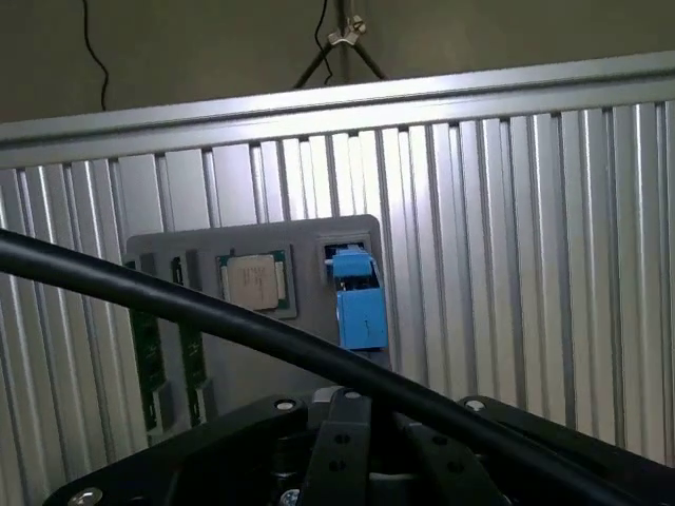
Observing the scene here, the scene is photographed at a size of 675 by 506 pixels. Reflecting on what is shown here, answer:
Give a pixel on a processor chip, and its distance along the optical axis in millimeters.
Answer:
(254, 283), 321 millimeters

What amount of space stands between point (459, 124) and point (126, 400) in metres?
0.362

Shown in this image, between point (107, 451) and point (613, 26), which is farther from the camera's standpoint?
point (613, 26)

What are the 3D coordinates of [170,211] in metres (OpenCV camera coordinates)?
(-0.138, -0.038, 0.341)

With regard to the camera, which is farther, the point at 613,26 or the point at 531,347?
the point at 613,26

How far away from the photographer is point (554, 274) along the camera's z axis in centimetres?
33.4

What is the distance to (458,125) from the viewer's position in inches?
13.04

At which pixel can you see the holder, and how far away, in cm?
(306, 237), 33.1 cm

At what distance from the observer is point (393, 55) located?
3.731 ft

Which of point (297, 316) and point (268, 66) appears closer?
point (297, 316)

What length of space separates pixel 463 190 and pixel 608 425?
232 mm

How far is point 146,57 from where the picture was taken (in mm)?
1149

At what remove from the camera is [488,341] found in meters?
0.339

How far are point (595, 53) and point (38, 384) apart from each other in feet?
4.607

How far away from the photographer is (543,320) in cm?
33.9

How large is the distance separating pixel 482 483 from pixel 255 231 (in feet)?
0.925

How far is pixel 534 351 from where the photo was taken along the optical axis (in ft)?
1.113

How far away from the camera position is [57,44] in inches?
45.63

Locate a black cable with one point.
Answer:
(211,322)

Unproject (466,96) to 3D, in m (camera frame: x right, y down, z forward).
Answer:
(0.103, -0.128, 0.328)
